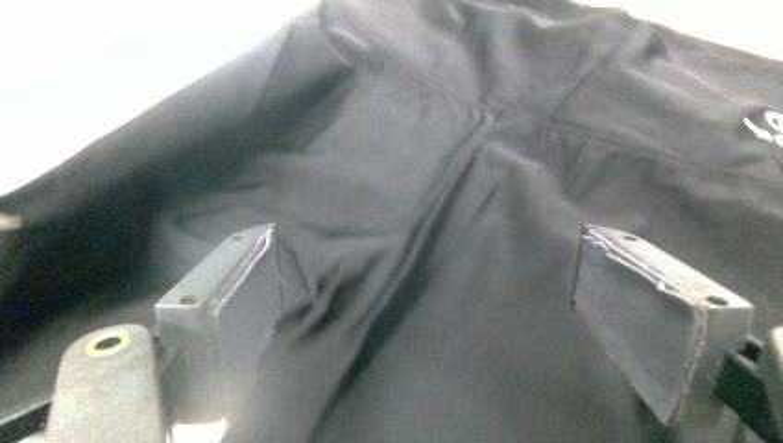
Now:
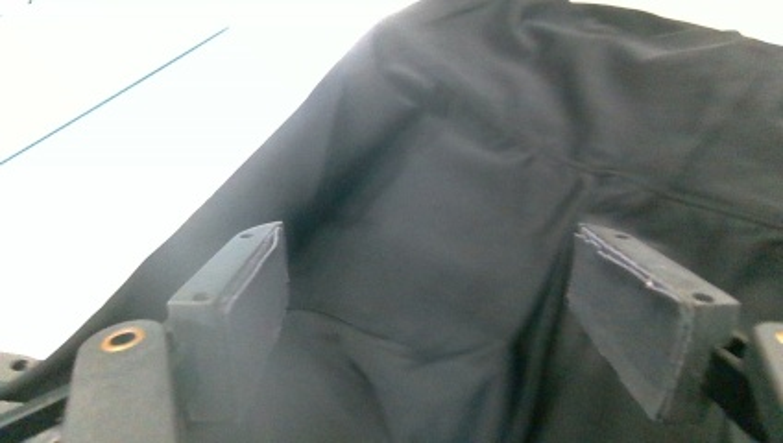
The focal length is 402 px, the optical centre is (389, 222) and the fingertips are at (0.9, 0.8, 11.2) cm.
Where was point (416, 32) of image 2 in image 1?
[359, 4]
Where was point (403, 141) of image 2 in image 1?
[341, 91]
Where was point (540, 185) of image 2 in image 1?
[452, 122]
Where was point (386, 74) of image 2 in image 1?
[328, 37]
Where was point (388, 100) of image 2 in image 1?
[327, 58]
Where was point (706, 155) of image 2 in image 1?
[577, 96]
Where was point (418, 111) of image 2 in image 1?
[353, 68]
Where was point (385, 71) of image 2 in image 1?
[327, 34]
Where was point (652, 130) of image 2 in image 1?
[541, 79]
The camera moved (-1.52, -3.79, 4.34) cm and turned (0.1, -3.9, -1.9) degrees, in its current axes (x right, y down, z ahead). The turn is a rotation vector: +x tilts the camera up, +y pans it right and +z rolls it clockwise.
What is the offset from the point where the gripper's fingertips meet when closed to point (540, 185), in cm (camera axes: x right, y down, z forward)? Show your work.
Match in image 1: (452, 122)
Lens distortion: small
Corrected for the turn = (452, 122) rotated by (-0.1, 3.9, 1.9) degrees = (484, 124)
Shift in y = 124 - 185 = -61 px
Pixels from centre = 124 - 222 = -98 px
Depth = (focal length * move down - pixels from centre * move ahead) / shift = (402 * (-3.79) - (-98) * 4.34) / (-61) = (-1523.58 - (-425.32)) / (-61) = -1098.26 / (-61) = 18.0 cm
Right of the camera = (x - centre x) * depth / focal length = (540 - 389) * 18.0 / 402 = 6.8 cm
Down from the camera = (y - centre y) * depth / focal length = (185 - 222) * 18.0 / 402 = -1.7 cm
From the fingertips = (right, down, depth) - fingertips = (6.8, -1.7, 18.0) - (0.9, 0.8, 11.2) = (5.9, -2.5, 6.8) cm
Between the fingers? no
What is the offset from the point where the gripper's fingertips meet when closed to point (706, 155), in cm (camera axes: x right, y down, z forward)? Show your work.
Match in image 1: (577, 96)
Lens distortion: small
Corrected for the turn = (577, 96) rotated by (-0.1, 3.9, 1.9) degrees = (616, 99)
Shift in x = 616 - 706 = -90 px
Pixels from centre = 616 - 389 = 227 px
Depth = (focal length * move right - pixels from centre * move ahead) / shift = (402 * (-1.52) - 227 * 4.34) / (-90) = (-611.04 - 985.18) / (-90) = -1596.22 / (-90) = 17.7 cm
Right of the camera ~ 14.1 cm
Down from the camera ~ -3.0 cm
From the fingertips = (right, down, depth) - fingertips = (14.1, -3.0, 17.7) - (0.9, 0.8, 11.2) = (13.2, -3.8, 6.5) cm
Between the fingers? no
